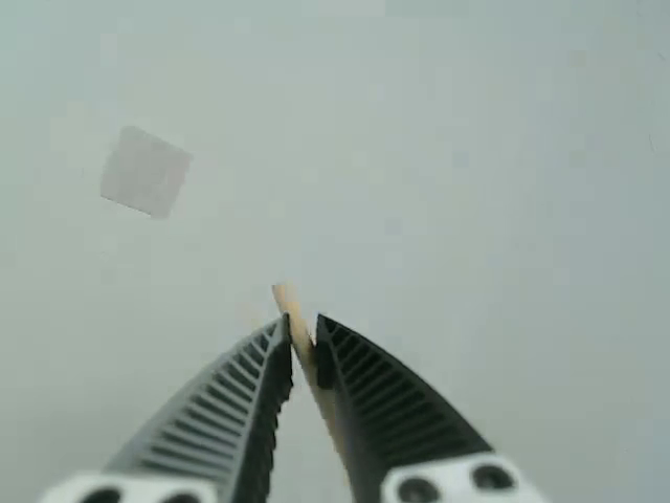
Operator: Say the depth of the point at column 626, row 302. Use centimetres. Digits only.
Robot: 51.2
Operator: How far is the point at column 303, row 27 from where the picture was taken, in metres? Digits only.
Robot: 0.358
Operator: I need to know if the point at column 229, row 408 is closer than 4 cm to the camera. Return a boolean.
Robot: false
